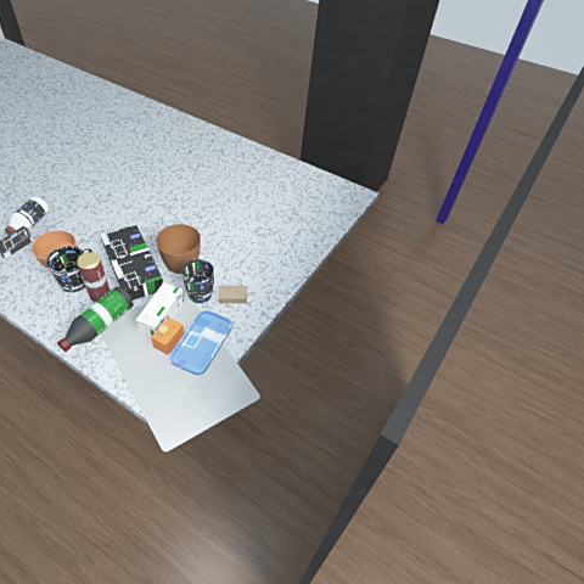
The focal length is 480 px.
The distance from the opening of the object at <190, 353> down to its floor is 0.4 in.
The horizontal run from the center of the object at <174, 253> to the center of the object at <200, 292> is 5.1 in.
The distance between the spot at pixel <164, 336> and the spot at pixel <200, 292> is 5.7 in.
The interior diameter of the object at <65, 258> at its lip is 3.5 in.
